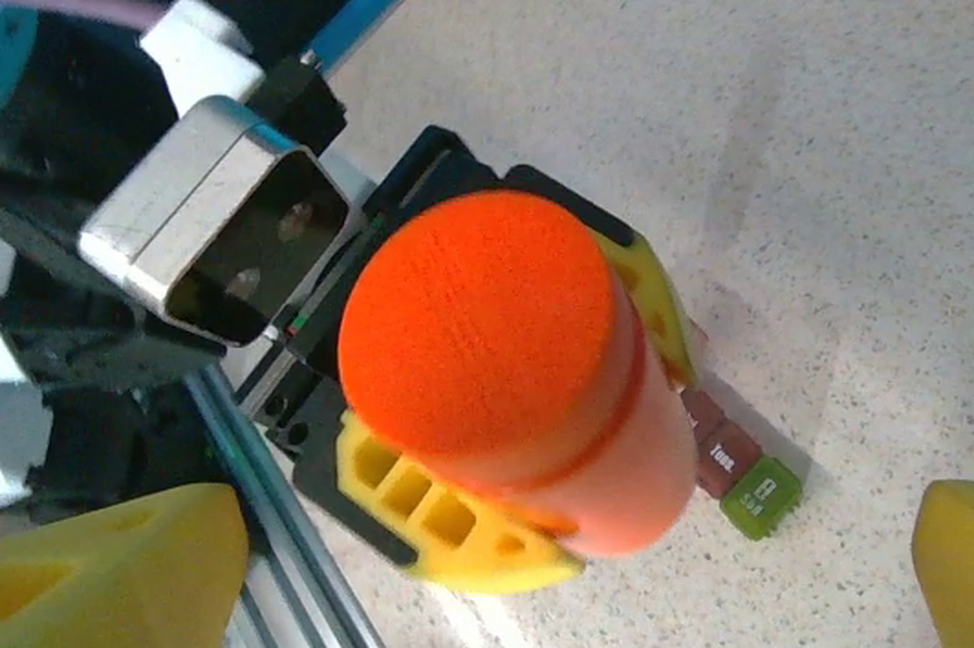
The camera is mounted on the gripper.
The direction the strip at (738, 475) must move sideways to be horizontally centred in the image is left.
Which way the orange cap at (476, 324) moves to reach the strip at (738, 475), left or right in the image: right.
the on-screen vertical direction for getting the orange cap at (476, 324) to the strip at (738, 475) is down
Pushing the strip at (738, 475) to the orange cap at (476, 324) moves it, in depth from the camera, closer
